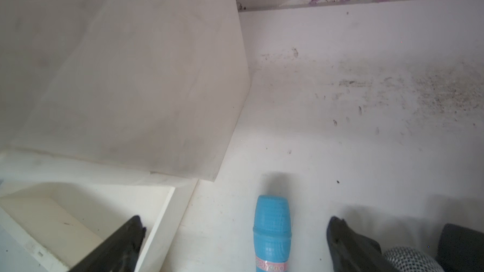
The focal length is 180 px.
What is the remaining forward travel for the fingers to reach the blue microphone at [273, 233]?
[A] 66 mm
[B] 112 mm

A

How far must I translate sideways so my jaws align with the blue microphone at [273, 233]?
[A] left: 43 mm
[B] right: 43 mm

B

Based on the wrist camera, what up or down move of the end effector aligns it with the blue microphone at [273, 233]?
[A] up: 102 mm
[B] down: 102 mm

B

